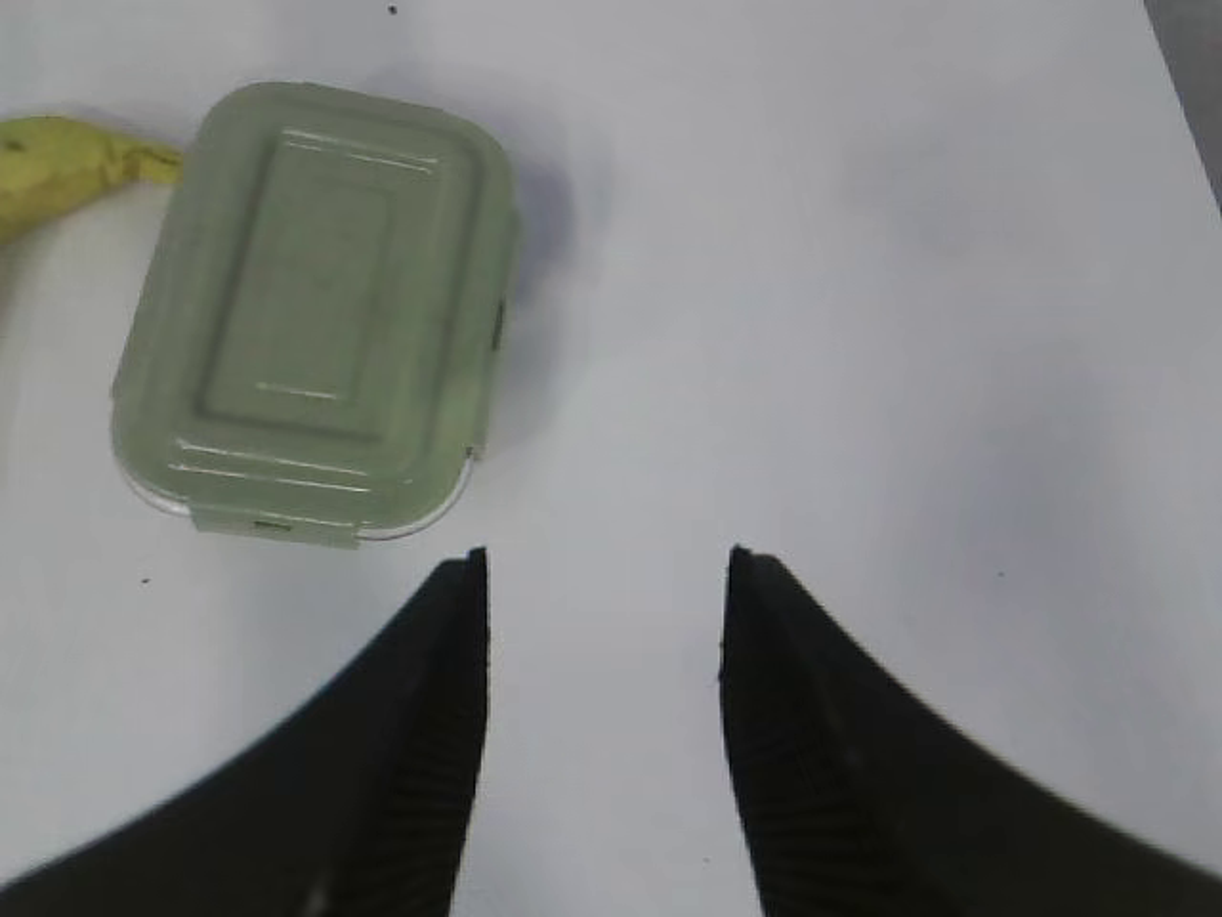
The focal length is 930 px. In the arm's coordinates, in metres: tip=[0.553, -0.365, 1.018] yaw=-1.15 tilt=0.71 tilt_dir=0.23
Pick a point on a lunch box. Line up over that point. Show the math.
Lunch box: pixel (314, 306)
Going straight down, the gripper lands at: (499, 658)
Gap right in the image ≈ -0.060 m
Gap up in the image ≈ 0.100 m
Image right, in the arm's axes = (cos(yaw), sin(yaw)) = (cos(-1.15), sin(-1.15)) = (0.408, -0.913)
Image up, in the arm's axes = (-sin(yaw), cos(yaw)) = (0.913, 0.408)
Move = gap right × image right + gap up × image up = -0.060 × (0.408, -0.913) + 0.100 × (0.913, 0.408) = (0.067, 0.096) m
Target = tip + move = (0.553, -0.365) + (0.067, 0.096) = (0.620, -0.269) m
Distance to move = √(0.067² + 0.096²) = 0.117 m
Lined up already (within 0.02 m)? 0.117 ≥ 0.02, so no
